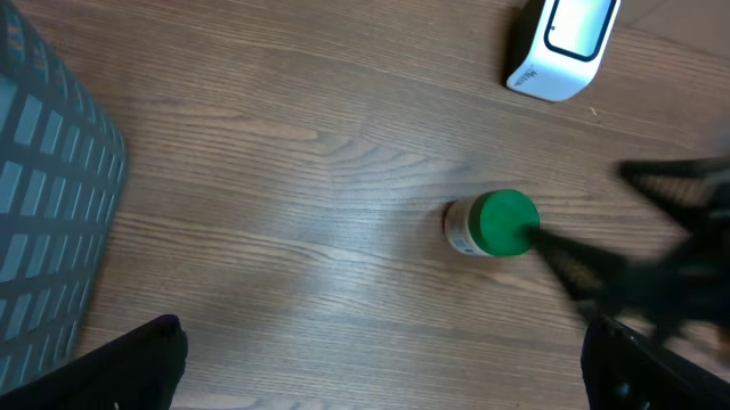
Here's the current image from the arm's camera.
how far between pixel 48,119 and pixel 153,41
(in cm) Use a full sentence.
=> Pixel 48,119 and pixel 153,41 sit about 22.4 centimetres from each other.
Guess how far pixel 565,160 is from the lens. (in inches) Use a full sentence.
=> Relative to the camera, pixel 565,160 sits at a depth of 18.7 inches.
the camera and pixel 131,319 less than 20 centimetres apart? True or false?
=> False.
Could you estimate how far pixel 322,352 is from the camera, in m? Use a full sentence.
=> Pixel 322,352 is at a depth of 0.389 metres.
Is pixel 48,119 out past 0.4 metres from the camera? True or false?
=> False.
